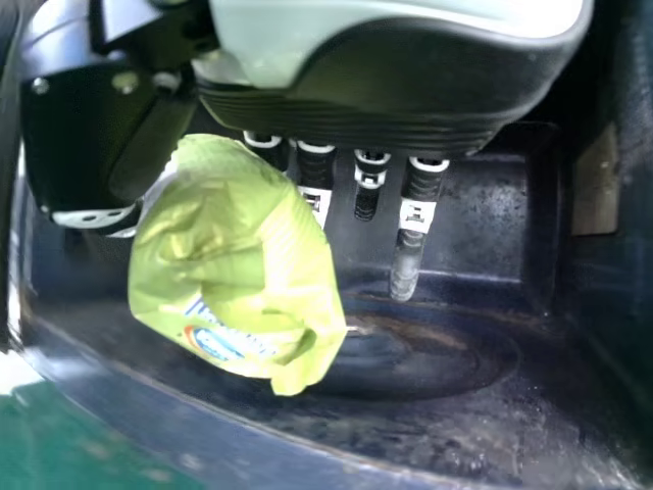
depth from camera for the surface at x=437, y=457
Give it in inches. Roughly 3.9 in from the viewpoint.
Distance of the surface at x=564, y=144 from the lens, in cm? It's 29.5 cm away.
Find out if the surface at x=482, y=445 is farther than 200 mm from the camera No.
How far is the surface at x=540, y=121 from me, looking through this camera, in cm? 32.4 cm, roughly.
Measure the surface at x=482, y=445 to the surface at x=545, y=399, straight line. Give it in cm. Somewhere around 5.0 cm.
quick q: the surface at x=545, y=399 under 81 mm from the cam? No.
